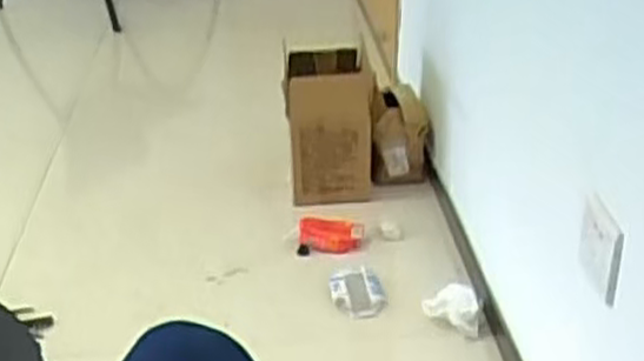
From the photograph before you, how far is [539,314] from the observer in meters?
0.931

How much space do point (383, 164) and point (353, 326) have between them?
1.433 feet

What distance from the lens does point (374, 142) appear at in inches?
66.43

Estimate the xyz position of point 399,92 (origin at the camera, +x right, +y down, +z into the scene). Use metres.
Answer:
(0.145, -0.165, 1.749)

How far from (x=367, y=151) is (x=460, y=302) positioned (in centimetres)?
41.8

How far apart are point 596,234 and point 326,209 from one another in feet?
2.540

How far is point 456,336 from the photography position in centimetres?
133.3

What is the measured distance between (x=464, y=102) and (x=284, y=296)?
47.7 cm

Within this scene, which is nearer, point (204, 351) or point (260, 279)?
point (204, 351)

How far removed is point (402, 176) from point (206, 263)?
0.459 meters

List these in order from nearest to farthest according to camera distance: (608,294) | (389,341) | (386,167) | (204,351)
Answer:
(204,351)
(608,294)
(389,341)
(386,167)

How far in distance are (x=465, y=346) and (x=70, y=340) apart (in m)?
0.605

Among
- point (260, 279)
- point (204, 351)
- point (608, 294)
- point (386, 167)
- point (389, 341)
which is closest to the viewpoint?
point (204, 351)

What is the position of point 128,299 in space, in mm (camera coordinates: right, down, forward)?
(-314, 193, 1464)

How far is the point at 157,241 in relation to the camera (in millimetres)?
1473

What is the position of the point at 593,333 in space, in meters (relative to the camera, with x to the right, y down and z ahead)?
(0.269, 0.152, 0.920)

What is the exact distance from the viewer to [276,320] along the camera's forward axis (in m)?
1.409

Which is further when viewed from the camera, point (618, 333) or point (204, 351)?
point (618, 333)

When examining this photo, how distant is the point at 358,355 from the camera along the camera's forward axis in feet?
4.476

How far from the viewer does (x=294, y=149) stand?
1.613m

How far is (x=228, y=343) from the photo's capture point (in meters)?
0.567

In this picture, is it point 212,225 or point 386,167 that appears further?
point 386,167

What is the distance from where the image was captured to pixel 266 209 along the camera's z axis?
1.563m
